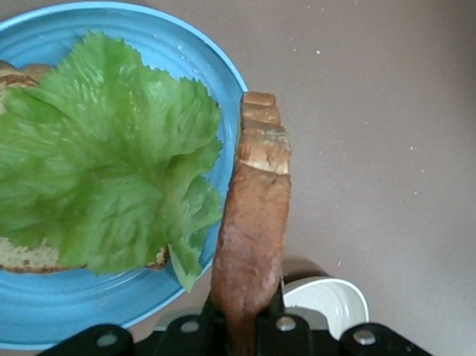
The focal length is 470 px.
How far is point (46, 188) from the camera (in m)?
0.224
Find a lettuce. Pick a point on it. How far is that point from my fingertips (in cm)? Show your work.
Where the fingertips would meet: pixel (248, 289), depth ≈ 16.4 cm
Lettuce: pixel (93, 164), depth ≈ 23.7 cm
Forward = object depth − fingertip depth = 23.7 − 16.4 = 7.3 cm
Right of the fingertips ≈ -8.3 cm
Down from the fingertips ≈ -3.6 cm
Total distance = √(forward² + right² + down²) = √(7.3² + (-8.3)² + (-3.6)²) = 11.6 cm
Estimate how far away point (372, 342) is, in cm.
10.7
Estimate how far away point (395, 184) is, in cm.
47.0
